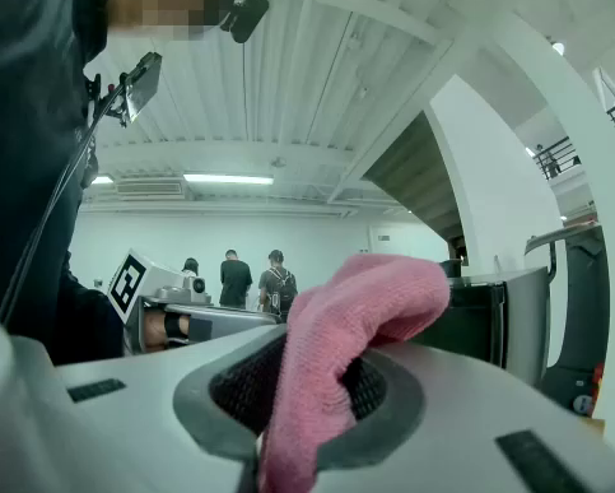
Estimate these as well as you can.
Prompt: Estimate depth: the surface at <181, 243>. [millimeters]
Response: Around 3243 mm

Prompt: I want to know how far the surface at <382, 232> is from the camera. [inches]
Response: Around 168.6 in

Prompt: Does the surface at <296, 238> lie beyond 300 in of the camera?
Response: No

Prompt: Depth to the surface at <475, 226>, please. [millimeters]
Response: Around 1109 mm

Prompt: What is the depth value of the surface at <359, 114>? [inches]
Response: Around 71.3 in

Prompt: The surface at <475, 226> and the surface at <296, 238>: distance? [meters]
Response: Around 3.017 m

